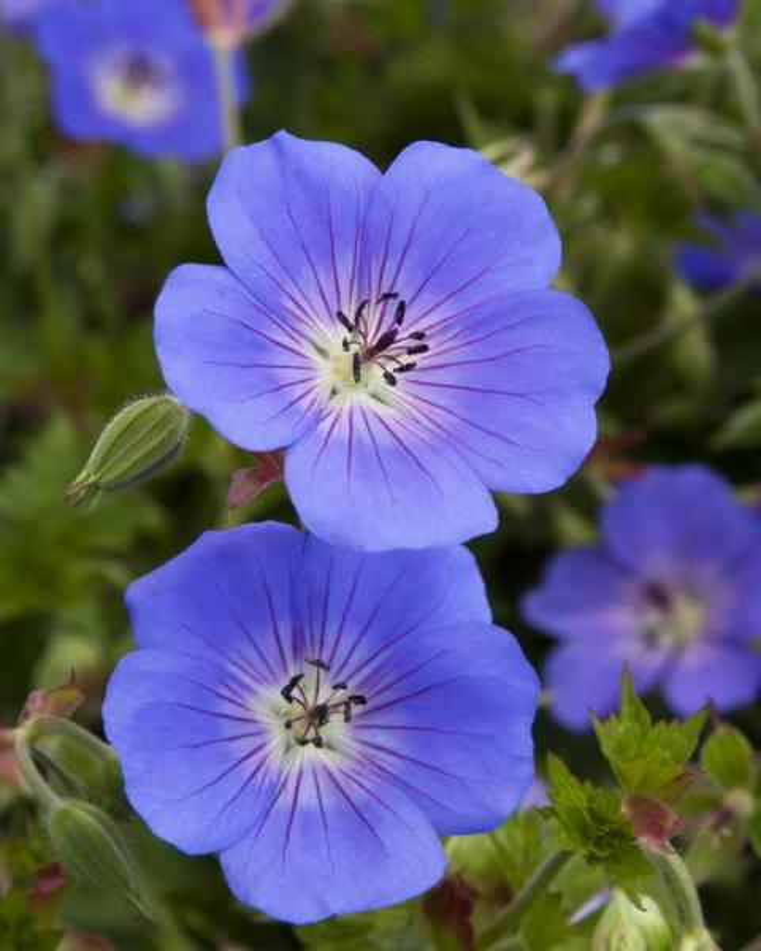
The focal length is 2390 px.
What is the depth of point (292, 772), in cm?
30.1
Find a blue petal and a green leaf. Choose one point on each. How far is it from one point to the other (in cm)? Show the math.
Blue petal: pixel (333, 848), depth ≈ 29.0 cm
Green leaf: pixel (595, 828), depth ≈ 28.7 cm
Offset across the image ≈ 3.2 cm
Depth offset = 29.0 - 28.7 = 0.3 cm
Distance = sqrt(offset across the image^2 + depth offset^2) = sqrt(3.2^2 + 0.3^2) = 3.2 cm
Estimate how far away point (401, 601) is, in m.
0.297
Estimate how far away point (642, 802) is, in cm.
28.7
